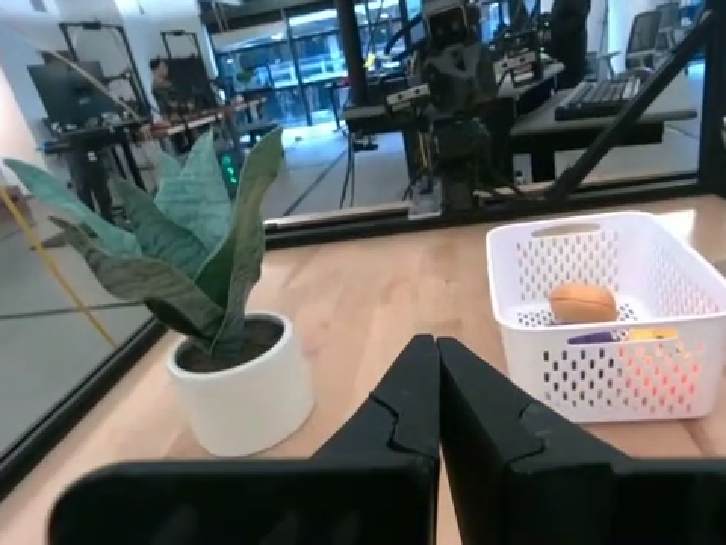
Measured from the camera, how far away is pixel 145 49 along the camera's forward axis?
172.93 inches

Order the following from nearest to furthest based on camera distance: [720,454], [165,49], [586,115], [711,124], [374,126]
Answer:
[720,454], [711,124], [586,115], [374,126], [165,49]

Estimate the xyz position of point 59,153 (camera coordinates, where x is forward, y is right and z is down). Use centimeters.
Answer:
(410.7, -243.9, -95.9)

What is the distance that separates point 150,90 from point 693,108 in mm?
4382

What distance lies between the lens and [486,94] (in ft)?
1.75

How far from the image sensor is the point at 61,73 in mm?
3934

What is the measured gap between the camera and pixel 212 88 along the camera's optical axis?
438.2 centimetres

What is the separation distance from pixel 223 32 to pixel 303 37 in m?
0.71

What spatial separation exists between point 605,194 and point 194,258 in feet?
1.90

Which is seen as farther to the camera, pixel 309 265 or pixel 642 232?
pixel 309 265

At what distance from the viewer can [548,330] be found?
0.29 metres

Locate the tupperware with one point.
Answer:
(614, 315)

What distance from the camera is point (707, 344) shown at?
273 mm

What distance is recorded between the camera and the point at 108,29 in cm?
424.4

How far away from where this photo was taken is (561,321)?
42.1 cm

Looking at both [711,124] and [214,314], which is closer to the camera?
[214,314]

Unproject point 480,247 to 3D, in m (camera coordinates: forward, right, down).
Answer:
(0.640, 0.156, -0.033)

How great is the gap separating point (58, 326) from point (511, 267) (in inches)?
123.30
